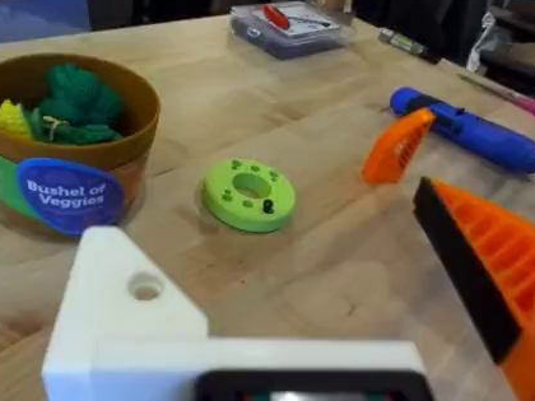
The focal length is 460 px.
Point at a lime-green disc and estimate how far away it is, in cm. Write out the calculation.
Pixel: (247, 192)
Opposite edges: (201, 196), (294, 196)
Apparent span = 294 − 201 = 93 px
Real span ≈ 8.8 cm
Depth = focal length × real span ÷ apparent span = 460 × 8.8 ÷ 93 = 43.5 cm
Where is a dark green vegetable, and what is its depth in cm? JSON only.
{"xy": [82, 98], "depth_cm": 36.7}
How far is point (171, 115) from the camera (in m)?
0.55
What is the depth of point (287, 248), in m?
0.41
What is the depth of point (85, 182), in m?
0.32
